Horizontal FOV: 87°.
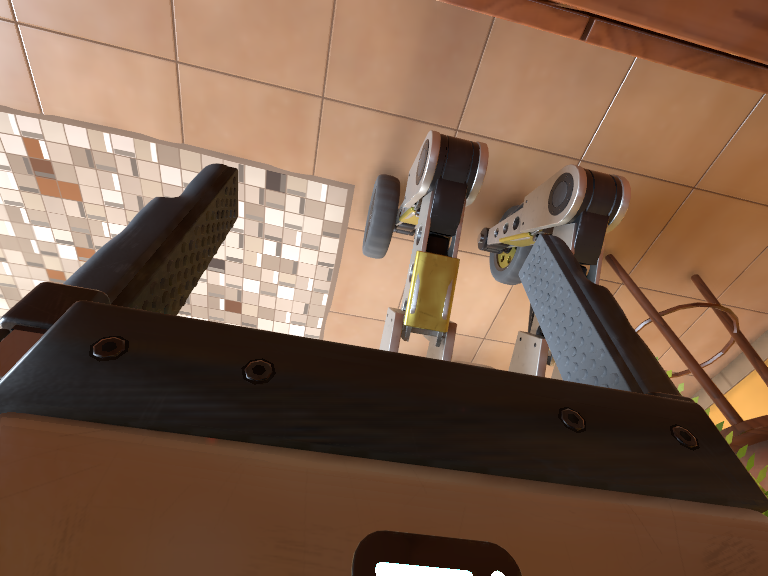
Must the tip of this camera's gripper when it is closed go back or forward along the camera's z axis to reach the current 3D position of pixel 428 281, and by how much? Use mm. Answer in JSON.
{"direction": "forward", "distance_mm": 453}

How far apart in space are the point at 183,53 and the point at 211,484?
3.576 feet

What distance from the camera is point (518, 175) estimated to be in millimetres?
1052

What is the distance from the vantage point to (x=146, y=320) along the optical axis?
62mm

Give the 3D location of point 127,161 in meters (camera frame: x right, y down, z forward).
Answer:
(-0.663, -0.327, 1.039)

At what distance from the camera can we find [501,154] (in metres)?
1.019

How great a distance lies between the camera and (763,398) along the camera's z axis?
4.455ft

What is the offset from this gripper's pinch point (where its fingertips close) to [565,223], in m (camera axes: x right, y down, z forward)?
(0.295, -0.082, 0.508)

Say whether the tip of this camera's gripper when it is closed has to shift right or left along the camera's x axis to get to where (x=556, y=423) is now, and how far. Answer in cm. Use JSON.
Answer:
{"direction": "right", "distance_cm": 2.5}

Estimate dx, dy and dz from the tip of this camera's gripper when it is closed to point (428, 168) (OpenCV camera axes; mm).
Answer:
(63, -153, 444)

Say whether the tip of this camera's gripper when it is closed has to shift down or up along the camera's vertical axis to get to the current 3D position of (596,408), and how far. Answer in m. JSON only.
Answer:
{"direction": "down", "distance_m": 0.044}

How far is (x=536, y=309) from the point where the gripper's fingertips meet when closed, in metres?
0.061

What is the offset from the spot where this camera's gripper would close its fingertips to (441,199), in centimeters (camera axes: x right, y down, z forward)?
(8.5, -11.0, 45.7)

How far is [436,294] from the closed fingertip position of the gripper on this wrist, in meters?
0.462

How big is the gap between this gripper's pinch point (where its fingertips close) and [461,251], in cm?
107.9

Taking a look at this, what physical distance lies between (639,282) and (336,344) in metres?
1.443

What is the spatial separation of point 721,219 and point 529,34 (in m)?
0.768

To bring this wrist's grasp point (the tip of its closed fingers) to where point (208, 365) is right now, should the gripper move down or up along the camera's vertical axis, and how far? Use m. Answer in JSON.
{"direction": "down", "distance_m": 0.035}

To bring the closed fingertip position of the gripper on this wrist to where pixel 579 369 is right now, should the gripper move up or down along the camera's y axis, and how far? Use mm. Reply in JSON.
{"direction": "down", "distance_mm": 47}

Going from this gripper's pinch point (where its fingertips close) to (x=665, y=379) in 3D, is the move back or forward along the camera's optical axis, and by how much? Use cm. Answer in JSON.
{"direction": "back", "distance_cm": 5.2}
